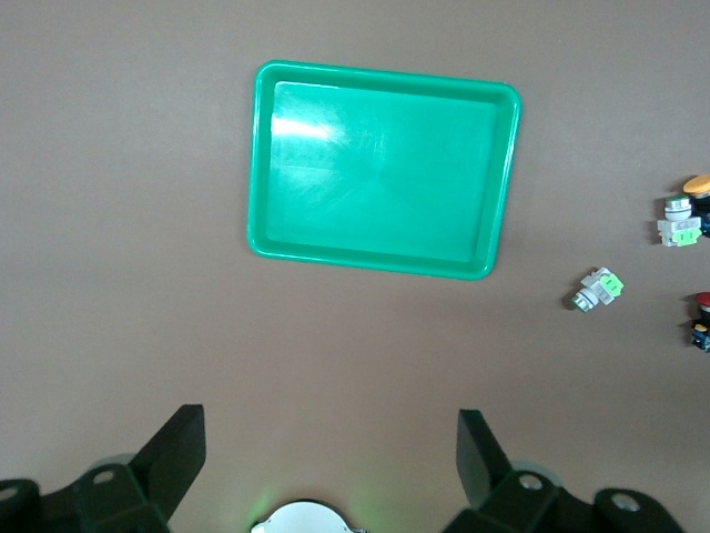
From the image, the width of the green tray at (382, 167) is estimated at 13.2 inches.
Measured point to point, the green tray at (382, 167) and the green button at (595, 291) are 13.2 inches apart.
